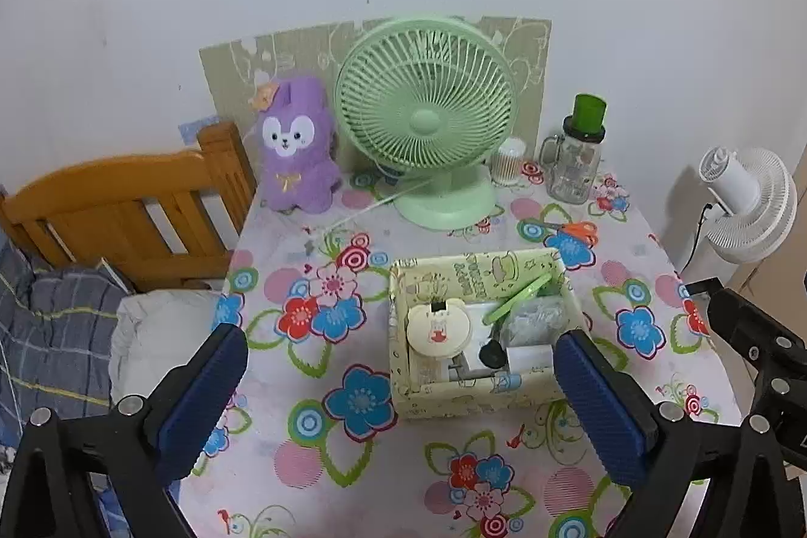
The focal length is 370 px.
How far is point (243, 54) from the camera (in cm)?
53.7
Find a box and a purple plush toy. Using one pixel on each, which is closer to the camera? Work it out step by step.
Box: pixel (469, 277), depth: about 42.2 cm
Purple plush toy: pixel (301, 176), depth: about 58.1 cm
Comparison: 42.2 < 58.1
Closer: box
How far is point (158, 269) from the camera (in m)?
0.82
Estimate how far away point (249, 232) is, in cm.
60.2
